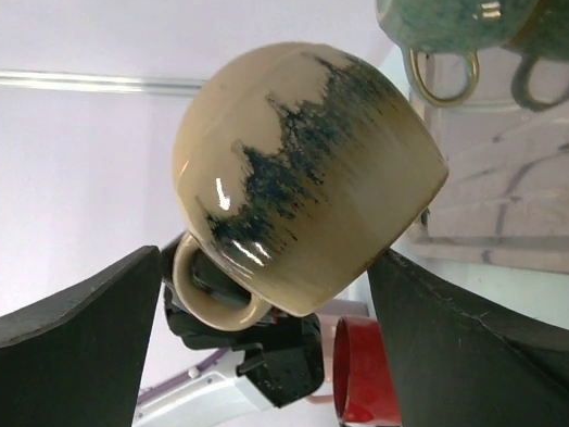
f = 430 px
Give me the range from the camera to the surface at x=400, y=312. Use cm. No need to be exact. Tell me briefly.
From where the picture was taken, the surface at x=400, y=312 is about 12 cm away.
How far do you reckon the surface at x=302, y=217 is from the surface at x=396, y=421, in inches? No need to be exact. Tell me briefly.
The distance of the surface at x=302, y=217 from the surface at x=396, y=421 is about 12 in.
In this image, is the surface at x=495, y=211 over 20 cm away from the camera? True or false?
True
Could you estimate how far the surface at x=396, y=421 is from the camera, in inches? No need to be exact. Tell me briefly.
Measured from the camera, the surface at x=396, y=421 is 14 in away.
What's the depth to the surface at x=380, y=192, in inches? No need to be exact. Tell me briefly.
The surface at x=380, y=192 has a depth from the camera of 5 in.
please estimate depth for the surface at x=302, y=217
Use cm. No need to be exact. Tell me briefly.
The surface at x=302, y=217 has a depth from the camera of 12 cm.
